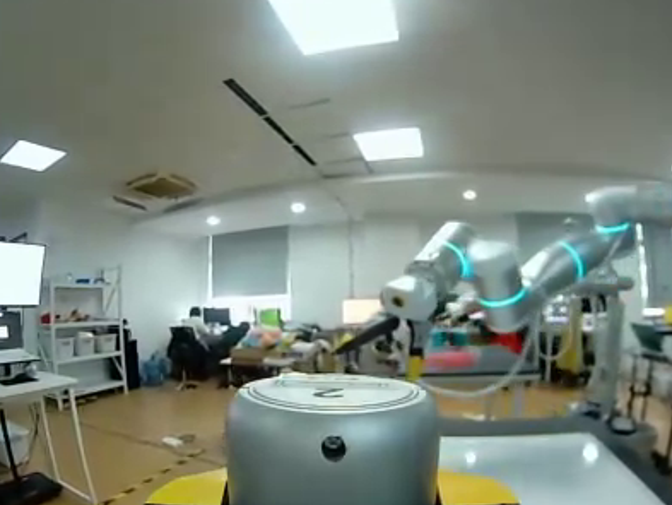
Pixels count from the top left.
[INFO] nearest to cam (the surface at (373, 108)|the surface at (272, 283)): surface at (373, 108)
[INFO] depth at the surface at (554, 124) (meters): 2.70
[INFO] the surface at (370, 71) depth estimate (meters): 2.30
